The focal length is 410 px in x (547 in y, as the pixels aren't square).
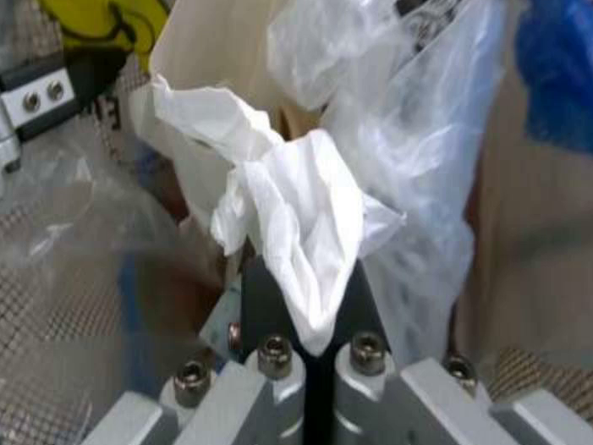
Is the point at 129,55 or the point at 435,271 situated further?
the point at 129,55

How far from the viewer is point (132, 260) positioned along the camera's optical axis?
22.5 cm

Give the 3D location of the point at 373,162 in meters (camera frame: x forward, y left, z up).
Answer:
(0.146, -0.026, 0.016)

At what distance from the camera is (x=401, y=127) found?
14.9 cm

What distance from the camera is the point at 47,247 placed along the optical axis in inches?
7.33

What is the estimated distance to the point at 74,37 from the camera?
0.190 metres

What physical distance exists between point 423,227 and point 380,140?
2.7 cm

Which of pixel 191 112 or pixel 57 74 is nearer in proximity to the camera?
pixel 191 112

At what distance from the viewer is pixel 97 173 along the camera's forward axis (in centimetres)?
20.8

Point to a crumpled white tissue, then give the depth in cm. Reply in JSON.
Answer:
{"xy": [299, 206], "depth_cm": 12.4}

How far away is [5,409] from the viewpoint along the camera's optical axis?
0.512 ft

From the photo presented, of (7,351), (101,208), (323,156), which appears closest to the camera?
(323,156)

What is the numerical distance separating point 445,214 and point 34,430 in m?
0.176

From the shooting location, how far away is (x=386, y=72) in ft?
0.491

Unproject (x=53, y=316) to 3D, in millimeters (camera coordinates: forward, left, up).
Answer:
(184, 116, -34)

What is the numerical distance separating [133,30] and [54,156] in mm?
63

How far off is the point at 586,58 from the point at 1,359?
217mm

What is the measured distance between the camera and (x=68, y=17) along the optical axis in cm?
18.4

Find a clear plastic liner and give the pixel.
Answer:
(401, 113)
